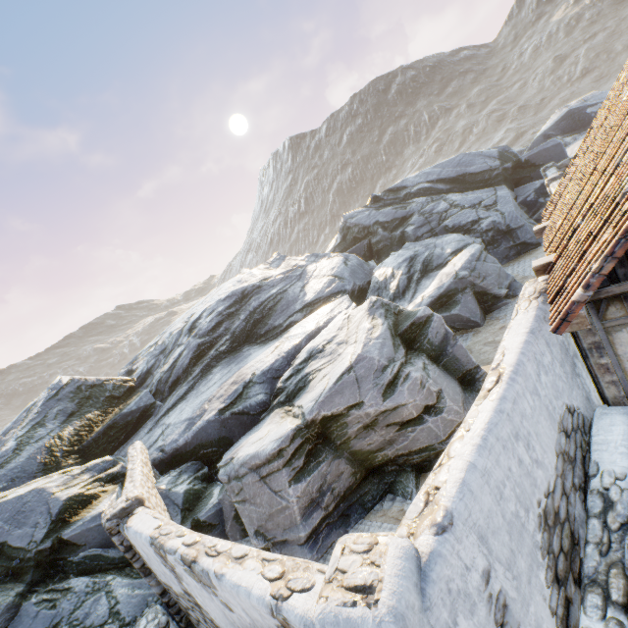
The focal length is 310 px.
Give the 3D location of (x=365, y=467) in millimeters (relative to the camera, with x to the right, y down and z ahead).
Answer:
(1205, 3592, 7344)

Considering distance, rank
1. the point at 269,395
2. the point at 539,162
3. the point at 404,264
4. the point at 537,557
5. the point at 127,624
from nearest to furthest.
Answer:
1. the point at 537,557
2. the point at 127,624
3. the point at 269,395
4. the point at 404,264
5. the point at 539,162

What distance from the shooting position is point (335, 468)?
7121mm

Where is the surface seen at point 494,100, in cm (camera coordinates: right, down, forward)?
(3742, -4435, 6525)

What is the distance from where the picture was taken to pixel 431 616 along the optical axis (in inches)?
86.4

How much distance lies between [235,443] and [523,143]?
51.4m

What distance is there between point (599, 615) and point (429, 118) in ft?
312

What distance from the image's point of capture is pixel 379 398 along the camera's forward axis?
6793mm

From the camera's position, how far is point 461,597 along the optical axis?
7.95 ft

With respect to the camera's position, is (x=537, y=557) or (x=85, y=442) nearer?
(x=537, y=557)

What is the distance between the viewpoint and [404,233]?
20281 mm

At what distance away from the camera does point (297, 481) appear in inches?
269

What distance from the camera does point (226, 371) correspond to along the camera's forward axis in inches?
544

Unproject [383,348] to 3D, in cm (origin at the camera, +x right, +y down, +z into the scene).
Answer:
(166, 84, 753)

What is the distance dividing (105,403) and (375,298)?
1391 centimetres

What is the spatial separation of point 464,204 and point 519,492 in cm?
1928

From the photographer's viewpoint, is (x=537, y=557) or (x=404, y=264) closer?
(x=537, y=557)

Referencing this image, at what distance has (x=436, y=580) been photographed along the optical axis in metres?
2.31

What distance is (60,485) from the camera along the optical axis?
8594mm

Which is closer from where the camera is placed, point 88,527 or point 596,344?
point 596,344

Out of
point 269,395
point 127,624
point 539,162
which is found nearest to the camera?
point 127,624

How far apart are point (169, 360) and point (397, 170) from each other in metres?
78.8

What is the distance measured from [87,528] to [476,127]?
249ft
